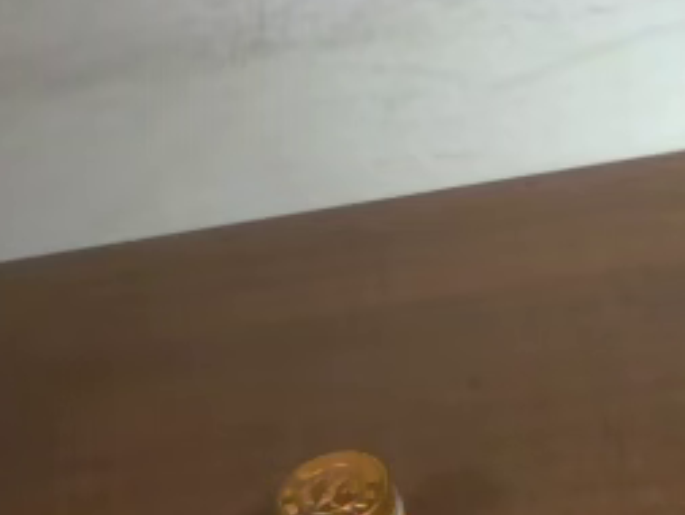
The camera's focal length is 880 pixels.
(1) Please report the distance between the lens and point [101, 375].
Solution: 51.5 cm
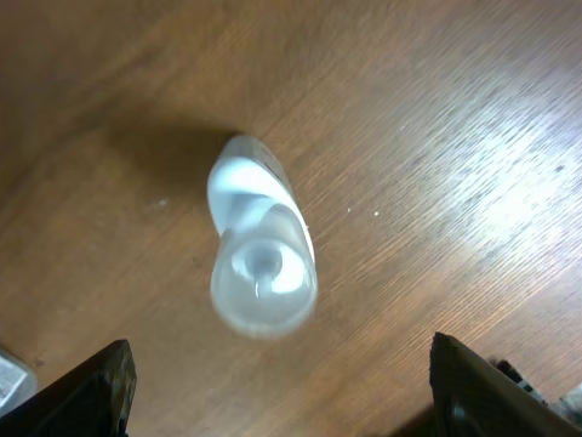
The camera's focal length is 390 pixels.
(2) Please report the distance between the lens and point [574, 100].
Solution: 24.4 cm
